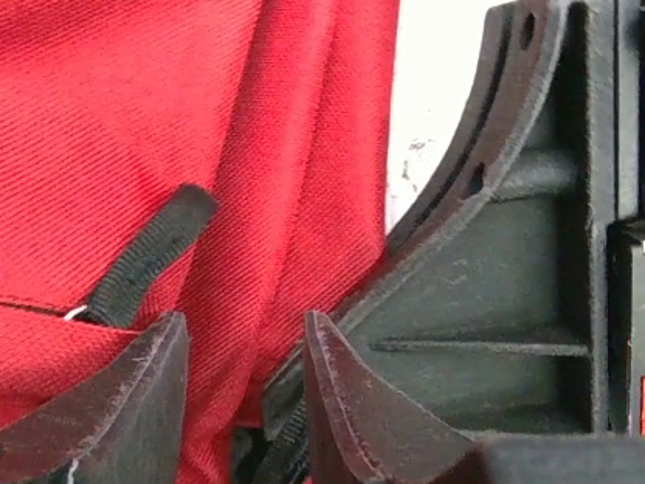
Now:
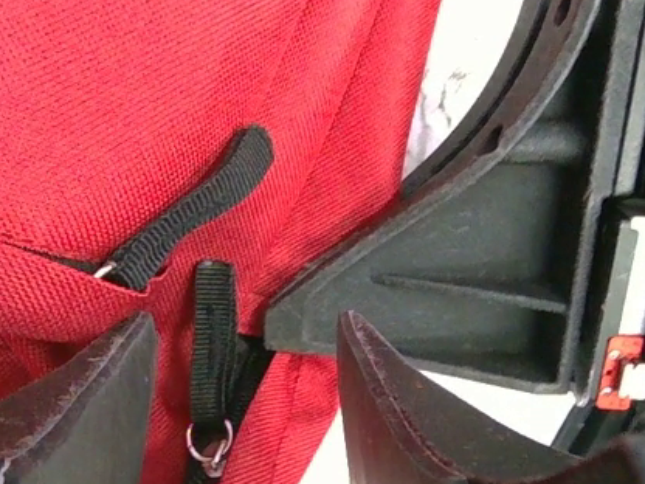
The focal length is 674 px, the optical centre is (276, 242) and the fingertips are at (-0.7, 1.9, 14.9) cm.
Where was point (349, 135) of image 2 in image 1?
[322, 194]
